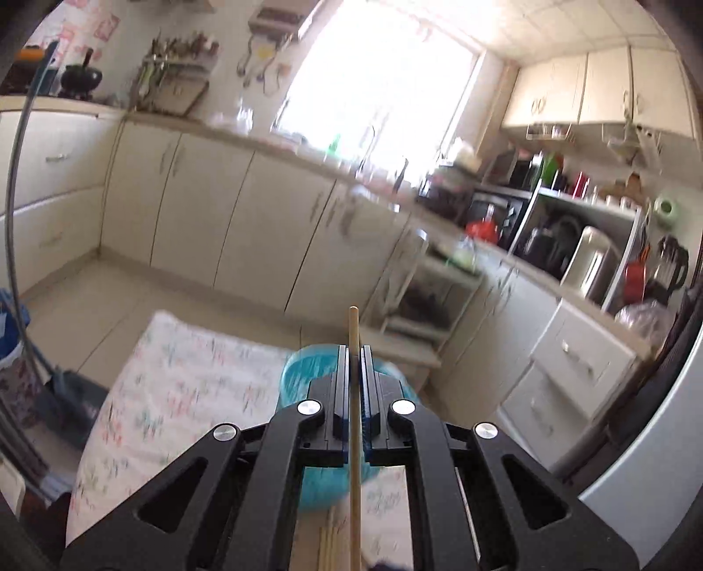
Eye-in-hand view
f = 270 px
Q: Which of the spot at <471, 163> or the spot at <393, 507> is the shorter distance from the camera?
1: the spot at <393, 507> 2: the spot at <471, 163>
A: 1
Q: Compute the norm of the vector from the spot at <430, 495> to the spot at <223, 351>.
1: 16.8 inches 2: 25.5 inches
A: 1
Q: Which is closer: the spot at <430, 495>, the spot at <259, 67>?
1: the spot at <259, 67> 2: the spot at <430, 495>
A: 2
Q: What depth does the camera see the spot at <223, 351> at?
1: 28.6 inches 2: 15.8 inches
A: 2
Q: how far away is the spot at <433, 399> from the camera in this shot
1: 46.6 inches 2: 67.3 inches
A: 1
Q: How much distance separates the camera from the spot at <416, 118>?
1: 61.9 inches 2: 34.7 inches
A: 1
